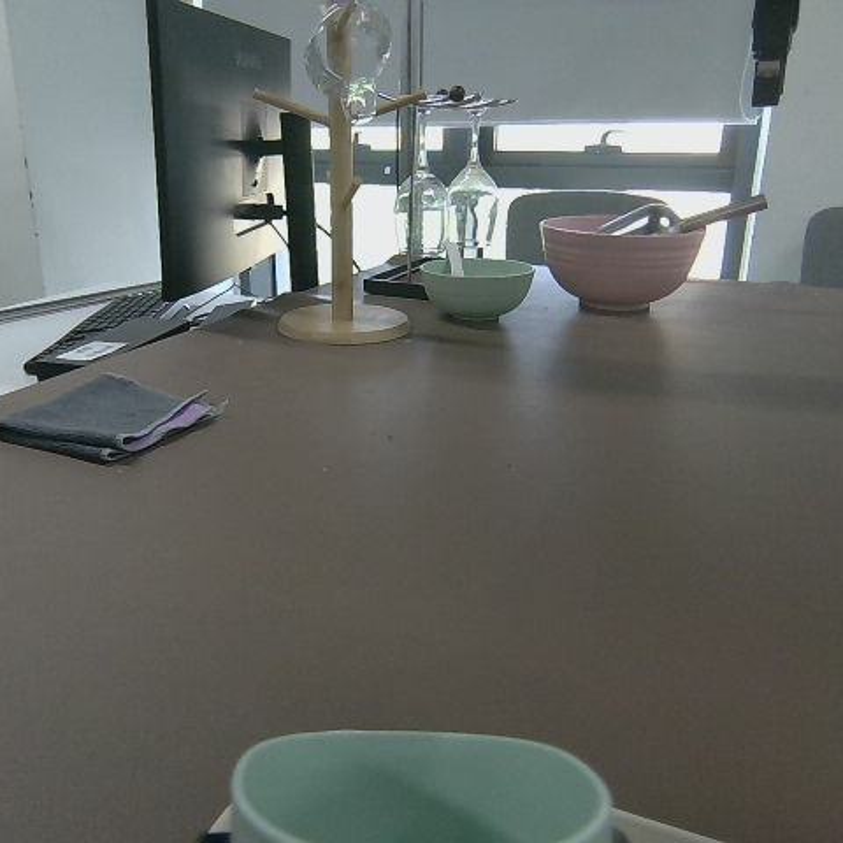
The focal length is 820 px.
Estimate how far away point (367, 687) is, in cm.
34.1
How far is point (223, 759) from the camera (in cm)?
30.4
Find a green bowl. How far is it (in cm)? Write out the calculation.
Location: (489, 290)
Edge pixels: (425, 289), (529, 289)
Apparent span = 529 - 425 = 104 px
Physical span ≈ 11.8 cm
Depth = focal length * physical span / apparent span = 820 * 11.8 / 104 = 93.0 cm
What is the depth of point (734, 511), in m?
0.49
